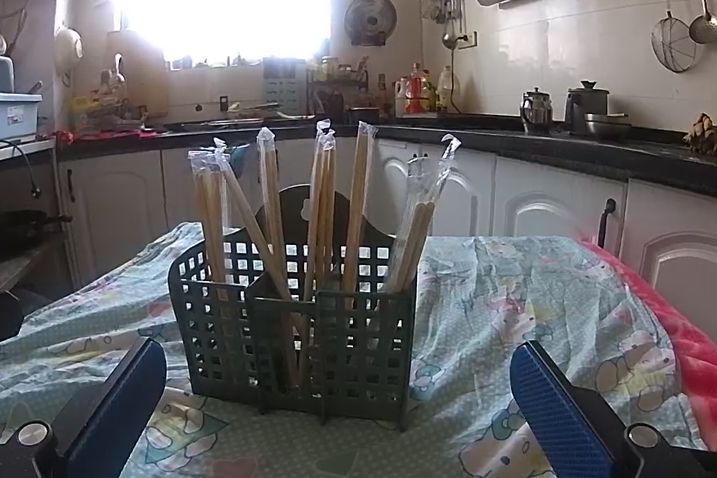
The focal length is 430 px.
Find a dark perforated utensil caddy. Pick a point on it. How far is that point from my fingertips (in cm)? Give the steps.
Where the fingertips would meet: at (342, 344), depth ≈ 12.9 cm
Dark perforated utensil caddy: at (231, 327), depth ≈ 29.5 cm
Ahead = object depth − fingertip depth = 29.5 − 12.9 = 16.6 cm
Right of the fingertips ≈ -7.8 cm
Down from the fingertips ≈ 3.6 cm
Total distance = √(ahead² + right² + down²) = √(16.6² + (-7.8)² + 3.6²) = 18.7 cm
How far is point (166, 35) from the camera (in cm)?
190.6
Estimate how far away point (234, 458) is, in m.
0.251
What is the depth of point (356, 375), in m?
0.286
